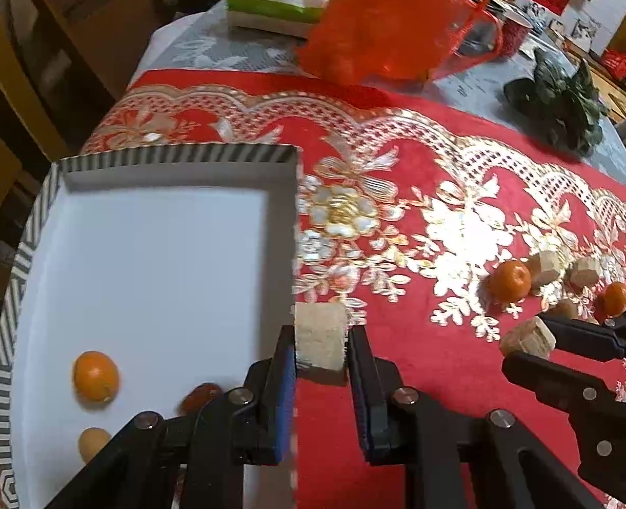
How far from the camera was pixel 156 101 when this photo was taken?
287mm

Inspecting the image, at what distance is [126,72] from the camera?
22.61 inches

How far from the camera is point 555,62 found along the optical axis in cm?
27.3

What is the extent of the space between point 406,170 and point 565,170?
0.240m

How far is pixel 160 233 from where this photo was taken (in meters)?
0.220

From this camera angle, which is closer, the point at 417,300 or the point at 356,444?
the point at 356,444

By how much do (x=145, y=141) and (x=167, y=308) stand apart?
17.1 cm

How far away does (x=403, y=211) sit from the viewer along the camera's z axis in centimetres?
24.3

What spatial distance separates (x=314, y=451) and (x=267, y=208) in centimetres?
17.2

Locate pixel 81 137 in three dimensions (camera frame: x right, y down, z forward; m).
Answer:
(-0.630, -0.313, 0.641)

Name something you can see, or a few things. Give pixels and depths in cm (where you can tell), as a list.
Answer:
- dark red date [199, 396]
- white striped tray [150, 154]: 21.5 cm
- red plastic bag [402, 10]: 22.0 cm
- small yellow fruit [93, 441]: 13.6 cm
- pale sugarcane chunk [319, 336]: 11.0 cm

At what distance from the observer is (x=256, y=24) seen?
35.2cm

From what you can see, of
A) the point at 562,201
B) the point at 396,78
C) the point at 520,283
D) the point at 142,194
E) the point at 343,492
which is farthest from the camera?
the point at 396,78

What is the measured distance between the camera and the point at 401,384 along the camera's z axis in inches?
3.39

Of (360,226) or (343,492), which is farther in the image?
(360,226)

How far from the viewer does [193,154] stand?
21.8 centimetres

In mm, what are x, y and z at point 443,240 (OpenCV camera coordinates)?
(103, -11, 234)

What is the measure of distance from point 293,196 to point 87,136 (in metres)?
0.795
